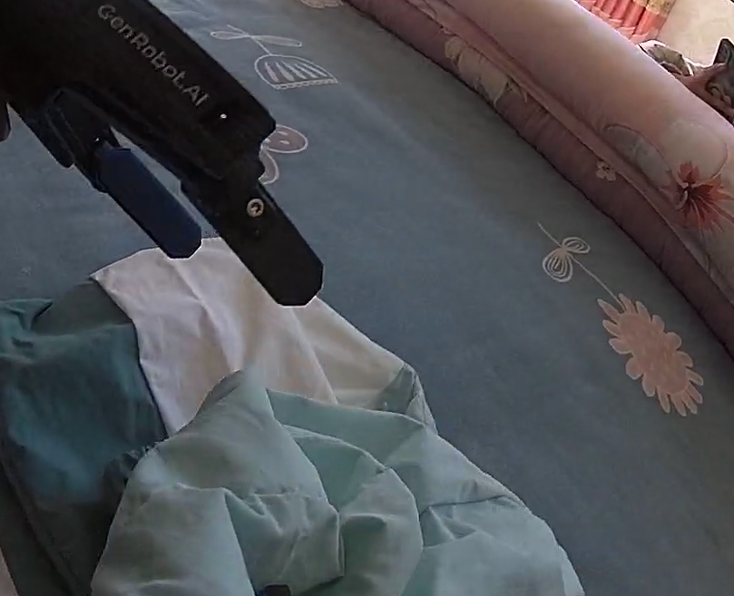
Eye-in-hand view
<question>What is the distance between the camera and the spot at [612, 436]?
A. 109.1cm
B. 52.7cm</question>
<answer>B</answer>
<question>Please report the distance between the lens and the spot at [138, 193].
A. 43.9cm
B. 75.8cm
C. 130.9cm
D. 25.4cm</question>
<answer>D</answer>
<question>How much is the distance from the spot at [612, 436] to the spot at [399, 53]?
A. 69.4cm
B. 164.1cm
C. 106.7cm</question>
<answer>A</answer>
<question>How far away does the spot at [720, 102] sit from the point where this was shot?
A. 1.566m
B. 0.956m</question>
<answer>B</answer>
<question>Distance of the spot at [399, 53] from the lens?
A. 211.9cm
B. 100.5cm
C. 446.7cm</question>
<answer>B</answer>
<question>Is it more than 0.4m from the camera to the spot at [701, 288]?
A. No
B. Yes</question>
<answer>B</answer>
